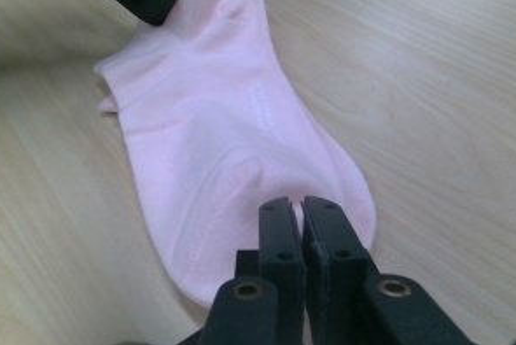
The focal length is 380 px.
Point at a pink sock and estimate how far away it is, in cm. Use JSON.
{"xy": [217, 128], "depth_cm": 16.7}
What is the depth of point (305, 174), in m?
0.132
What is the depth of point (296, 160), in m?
0.145
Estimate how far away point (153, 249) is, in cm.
14.3
